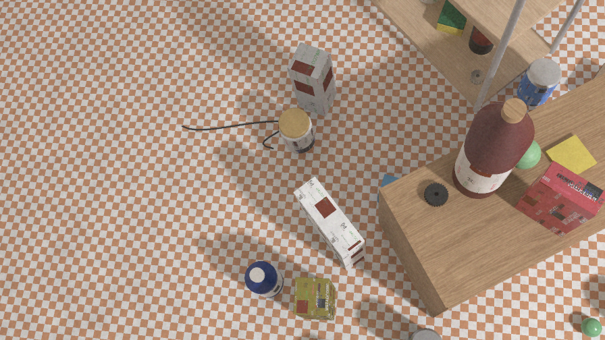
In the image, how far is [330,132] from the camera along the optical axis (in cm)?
143.9

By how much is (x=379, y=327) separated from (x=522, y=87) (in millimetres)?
638

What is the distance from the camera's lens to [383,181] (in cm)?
133.1

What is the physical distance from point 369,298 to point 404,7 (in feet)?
2.400

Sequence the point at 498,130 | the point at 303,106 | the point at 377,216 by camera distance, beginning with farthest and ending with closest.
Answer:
1. the point at 303,106
2. the point at 377,216
3. the point at 498,130

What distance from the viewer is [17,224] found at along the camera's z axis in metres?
1.467

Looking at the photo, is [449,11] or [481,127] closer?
[481,127]

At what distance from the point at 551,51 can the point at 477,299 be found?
624 millimetres

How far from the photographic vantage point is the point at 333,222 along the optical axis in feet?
3.817

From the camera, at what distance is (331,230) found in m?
1.159

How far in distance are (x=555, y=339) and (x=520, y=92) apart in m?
0.558

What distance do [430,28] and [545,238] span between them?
2.164 feet

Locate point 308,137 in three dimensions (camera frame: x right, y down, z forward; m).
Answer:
(0.015, -0.074, 1.363)

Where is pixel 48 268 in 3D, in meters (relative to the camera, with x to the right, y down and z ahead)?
(-0.615, 0.239, 1.424)

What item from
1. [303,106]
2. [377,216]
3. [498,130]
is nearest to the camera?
[498,130]

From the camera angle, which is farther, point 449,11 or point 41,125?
point 41,125

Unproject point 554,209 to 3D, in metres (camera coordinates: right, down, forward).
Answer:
(0.400, 0.063, 0.933)

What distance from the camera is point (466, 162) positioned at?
93.2 centimetres

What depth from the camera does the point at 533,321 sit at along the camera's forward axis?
4.126 ft

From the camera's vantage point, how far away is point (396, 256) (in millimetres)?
1332

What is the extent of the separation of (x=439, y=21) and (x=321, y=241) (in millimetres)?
605

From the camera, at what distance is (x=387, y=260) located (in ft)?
4.372

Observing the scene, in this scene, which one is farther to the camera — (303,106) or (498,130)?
(303,106)
